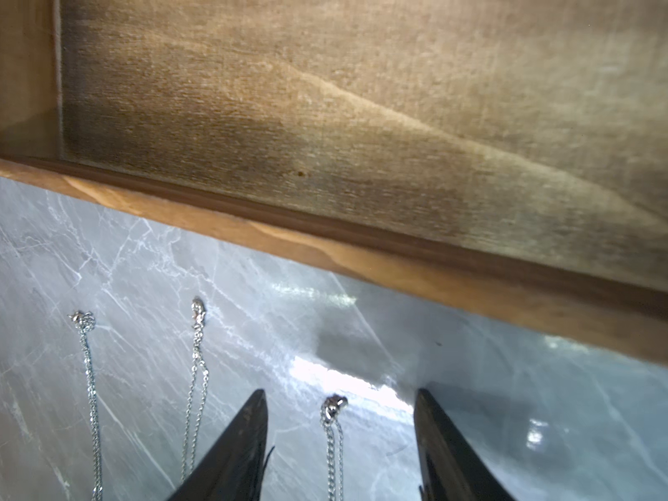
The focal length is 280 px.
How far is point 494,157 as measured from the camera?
7.8 centimetres

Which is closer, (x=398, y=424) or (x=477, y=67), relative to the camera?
(x=477, y=67)

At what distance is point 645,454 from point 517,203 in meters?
0.07

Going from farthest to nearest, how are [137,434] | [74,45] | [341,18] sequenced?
1. [137,434]
2. [74,45]
3. [341,18]

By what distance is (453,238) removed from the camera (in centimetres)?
8.5

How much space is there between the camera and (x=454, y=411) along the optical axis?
0.10 meters

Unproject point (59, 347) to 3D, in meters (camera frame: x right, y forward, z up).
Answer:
(-0.180, 0.190, -0.059)

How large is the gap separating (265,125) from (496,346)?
0.11m

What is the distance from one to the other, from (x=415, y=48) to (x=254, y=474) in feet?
0.42

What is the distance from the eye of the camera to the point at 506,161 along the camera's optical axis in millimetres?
77

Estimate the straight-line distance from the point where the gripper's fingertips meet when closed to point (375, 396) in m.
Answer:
0.02

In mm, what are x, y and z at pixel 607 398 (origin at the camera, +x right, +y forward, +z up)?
(77, 78, -39)

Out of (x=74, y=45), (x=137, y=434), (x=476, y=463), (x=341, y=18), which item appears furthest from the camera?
(x=137, y=434)

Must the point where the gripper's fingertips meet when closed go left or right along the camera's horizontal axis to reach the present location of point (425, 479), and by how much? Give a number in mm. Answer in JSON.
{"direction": "right", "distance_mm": 25}

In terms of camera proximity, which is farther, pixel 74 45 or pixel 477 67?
pixel 74 45

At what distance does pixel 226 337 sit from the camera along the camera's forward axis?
13.1 centimetres

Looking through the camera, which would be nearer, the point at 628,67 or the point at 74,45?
the point at 628,67

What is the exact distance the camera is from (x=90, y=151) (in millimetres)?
147

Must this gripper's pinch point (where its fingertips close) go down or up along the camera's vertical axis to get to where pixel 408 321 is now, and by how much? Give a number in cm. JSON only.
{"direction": "up", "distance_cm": 2.6}

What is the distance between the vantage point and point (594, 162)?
70mm

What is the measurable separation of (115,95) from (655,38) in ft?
0.64

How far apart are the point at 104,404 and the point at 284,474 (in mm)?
128

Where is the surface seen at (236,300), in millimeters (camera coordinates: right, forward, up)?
(-43, 126, -21)

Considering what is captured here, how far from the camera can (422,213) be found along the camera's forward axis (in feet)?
0.29

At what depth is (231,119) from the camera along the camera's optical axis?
0.11 m

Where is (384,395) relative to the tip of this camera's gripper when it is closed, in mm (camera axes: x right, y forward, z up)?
(16, 8, -1)
